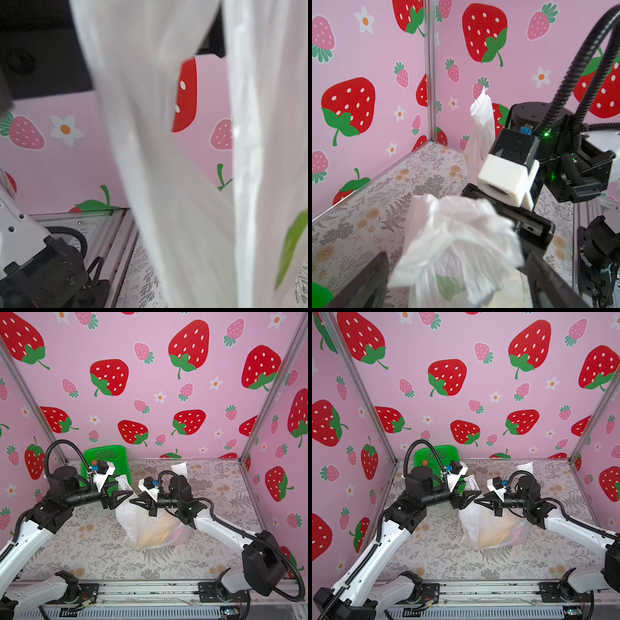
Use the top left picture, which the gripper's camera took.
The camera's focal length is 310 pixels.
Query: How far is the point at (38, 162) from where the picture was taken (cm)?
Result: 75.0 cm.
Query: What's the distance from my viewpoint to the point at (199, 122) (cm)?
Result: 64.1 cm.
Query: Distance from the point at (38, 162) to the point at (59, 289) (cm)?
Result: 37.7 cm.
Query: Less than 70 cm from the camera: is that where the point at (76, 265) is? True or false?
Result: True.
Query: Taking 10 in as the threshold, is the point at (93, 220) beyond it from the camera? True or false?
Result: True.
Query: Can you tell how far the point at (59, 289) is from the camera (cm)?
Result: 41.6 cm.
